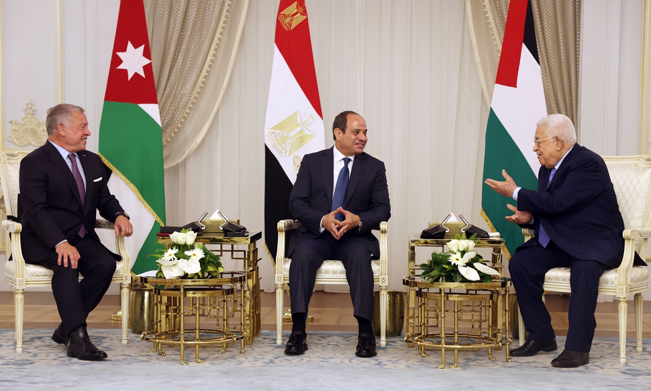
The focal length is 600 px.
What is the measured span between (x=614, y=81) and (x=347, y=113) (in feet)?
8.30

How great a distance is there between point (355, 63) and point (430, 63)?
0.65 meters

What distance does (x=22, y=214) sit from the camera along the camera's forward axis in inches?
137

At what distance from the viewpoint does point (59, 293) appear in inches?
124

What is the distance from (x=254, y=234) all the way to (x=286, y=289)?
391 millimetres

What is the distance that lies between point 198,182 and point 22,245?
7.19ft

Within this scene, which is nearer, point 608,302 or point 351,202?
point 351,202

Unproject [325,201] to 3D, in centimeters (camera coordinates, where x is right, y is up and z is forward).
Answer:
(0, -3, 369)

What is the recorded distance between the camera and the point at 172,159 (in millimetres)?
5238

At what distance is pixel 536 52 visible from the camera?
169 inches

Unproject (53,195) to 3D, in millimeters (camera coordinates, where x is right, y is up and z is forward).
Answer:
(-1537, 2, 3402)

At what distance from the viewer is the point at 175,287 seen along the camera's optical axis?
3.44 meters

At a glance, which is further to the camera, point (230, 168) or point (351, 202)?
point (230, 168)

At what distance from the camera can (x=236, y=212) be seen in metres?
5.37

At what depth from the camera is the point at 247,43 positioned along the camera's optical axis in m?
5.35

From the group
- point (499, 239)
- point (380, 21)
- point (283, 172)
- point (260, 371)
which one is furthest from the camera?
point (380, 21)

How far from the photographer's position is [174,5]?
511 cm

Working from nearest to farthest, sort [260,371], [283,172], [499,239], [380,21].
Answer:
[260,371] → [499,239] → [283,172] → [380,21]

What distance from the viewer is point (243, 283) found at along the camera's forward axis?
328 centimetres

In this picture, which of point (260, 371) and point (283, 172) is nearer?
point (260, 371)

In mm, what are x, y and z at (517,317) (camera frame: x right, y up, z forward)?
(1147, -726, 3592)

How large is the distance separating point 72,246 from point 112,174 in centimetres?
129

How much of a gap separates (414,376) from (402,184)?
8.67ft
